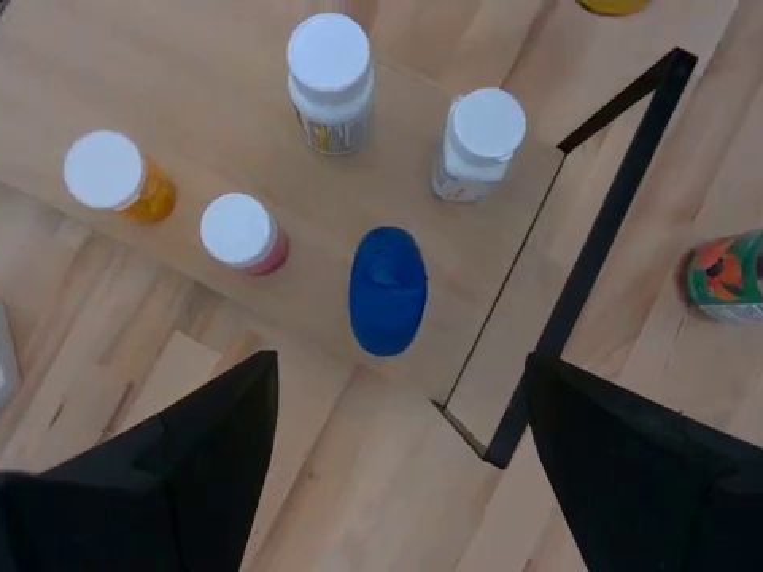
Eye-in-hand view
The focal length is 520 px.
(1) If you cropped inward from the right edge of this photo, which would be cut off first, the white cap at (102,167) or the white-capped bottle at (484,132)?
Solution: the white-capped bottle
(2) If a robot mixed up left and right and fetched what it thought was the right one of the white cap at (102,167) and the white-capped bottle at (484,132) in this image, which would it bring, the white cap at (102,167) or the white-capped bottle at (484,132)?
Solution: the white cap
